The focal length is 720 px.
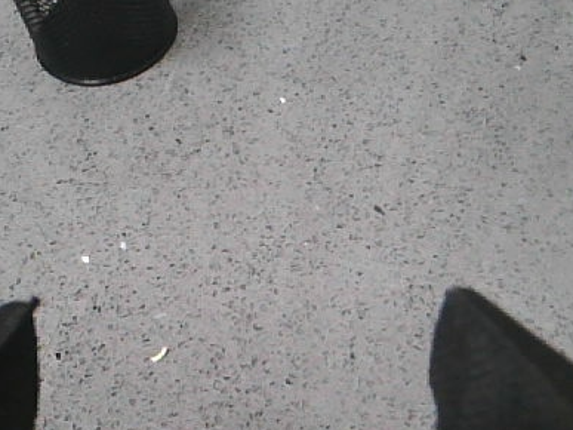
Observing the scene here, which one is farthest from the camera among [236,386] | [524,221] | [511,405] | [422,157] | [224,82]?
[224,82]

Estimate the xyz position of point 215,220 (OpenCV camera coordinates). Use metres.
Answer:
(-0.033, 0.002, 0.336)

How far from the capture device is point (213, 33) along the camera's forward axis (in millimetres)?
404

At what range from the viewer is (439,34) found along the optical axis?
39.3 cm

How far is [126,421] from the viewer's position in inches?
11.36

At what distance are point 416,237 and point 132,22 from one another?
7.12 inches

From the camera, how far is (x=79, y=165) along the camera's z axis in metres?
0.357

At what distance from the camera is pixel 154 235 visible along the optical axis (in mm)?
333

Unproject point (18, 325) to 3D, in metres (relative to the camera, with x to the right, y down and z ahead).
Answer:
(-0.037, 0.015, 0.101)

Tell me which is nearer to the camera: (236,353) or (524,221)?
(236,353)

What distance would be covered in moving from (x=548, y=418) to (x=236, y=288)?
24.0cm

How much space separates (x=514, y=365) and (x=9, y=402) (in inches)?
2.55

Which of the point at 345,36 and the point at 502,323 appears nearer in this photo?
the point at 502,323

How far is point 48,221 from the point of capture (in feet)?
1.114

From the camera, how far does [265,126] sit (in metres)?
0.365

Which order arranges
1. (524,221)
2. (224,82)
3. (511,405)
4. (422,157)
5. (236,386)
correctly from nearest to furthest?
1. (511,405)
2. (236,386)
3. (524,221)
4. (422,157)
5. (224,82)

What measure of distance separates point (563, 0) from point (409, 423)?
9.85 inches

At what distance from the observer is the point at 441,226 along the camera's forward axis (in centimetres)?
32.9

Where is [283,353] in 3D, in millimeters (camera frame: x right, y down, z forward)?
(-1, 56, 301)

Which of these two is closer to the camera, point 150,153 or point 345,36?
point 150,153

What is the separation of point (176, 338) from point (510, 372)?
229 millimetres

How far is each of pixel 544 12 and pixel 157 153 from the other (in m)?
0.222

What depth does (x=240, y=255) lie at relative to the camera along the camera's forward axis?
325 millimetres
